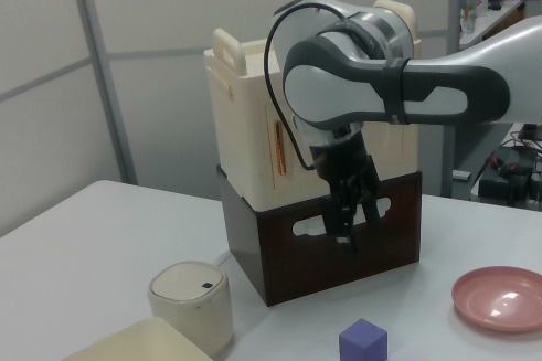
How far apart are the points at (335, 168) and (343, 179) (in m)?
0.024
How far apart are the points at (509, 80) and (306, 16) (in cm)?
28.3
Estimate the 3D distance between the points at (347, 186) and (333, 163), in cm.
4.3
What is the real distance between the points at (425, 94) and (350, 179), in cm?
27.8
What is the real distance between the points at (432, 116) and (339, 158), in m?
0.228
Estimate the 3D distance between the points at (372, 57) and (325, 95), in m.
0.075
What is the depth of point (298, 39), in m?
0.826
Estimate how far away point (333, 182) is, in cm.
92.7
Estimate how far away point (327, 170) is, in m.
0.921
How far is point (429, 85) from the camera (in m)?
0.672
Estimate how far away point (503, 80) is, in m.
0.646
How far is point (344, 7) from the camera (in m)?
0.807
